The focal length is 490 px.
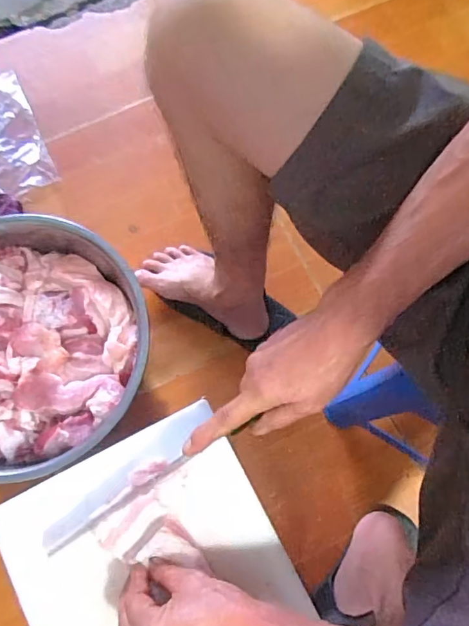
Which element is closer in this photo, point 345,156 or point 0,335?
point 345,156

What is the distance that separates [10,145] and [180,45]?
63.2 cm

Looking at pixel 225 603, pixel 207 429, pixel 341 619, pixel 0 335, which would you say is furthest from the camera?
pixel 0 335

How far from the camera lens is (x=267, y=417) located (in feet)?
1.377

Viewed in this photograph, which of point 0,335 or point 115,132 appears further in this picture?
point 115,132

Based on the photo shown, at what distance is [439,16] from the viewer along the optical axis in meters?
1.012

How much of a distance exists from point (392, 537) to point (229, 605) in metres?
0.340

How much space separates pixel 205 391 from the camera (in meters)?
0.799

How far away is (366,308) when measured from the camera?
1.238 feet

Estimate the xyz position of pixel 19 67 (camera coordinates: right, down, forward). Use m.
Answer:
(-0.401, -0.451, 0.948)

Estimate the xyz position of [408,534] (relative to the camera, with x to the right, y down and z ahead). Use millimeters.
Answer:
(246, 314, 673)

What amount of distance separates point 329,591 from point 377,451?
0.697 ft

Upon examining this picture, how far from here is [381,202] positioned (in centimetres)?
42.4

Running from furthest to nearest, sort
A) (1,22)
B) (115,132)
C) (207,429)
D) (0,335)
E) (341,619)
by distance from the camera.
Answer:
(1,22) → (115,132) → (0,335) → (341,619) → (207,429)

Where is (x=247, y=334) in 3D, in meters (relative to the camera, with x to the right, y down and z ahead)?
(0.020, 0.036, 0.753)

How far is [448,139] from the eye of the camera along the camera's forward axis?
1.265ft

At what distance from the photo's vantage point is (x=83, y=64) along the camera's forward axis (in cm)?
96.8

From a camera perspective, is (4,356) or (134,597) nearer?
(134,597)

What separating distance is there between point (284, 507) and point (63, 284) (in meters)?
0.469

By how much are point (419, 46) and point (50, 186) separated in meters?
0.765

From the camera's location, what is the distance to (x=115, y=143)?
2.971 feet

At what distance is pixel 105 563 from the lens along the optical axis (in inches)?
17.71

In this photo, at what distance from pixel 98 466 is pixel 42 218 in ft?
1.307
